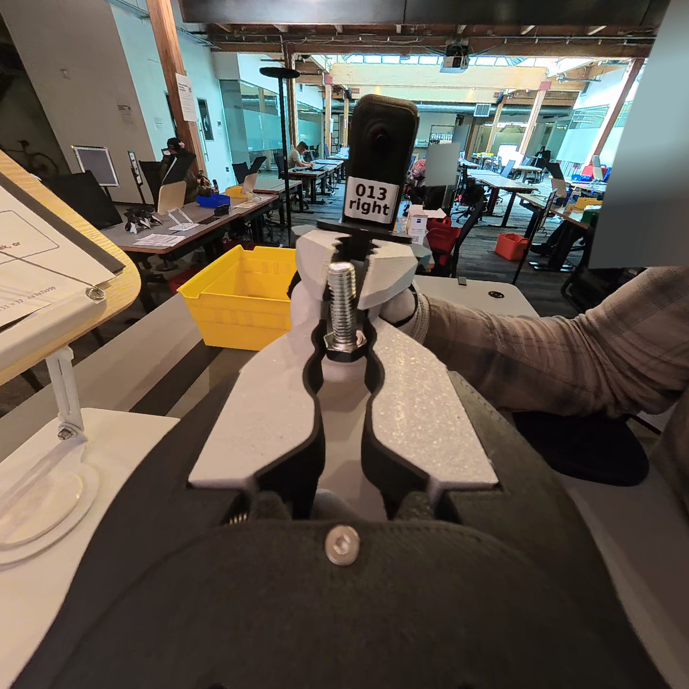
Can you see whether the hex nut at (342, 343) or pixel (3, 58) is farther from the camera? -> pixel (3, 58)
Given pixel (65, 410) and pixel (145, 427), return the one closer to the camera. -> pixel (65, 410)
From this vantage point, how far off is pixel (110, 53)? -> 4.713 m
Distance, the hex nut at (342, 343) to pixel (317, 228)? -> 0.126 m
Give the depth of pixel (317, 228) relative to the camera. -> 0.201 m
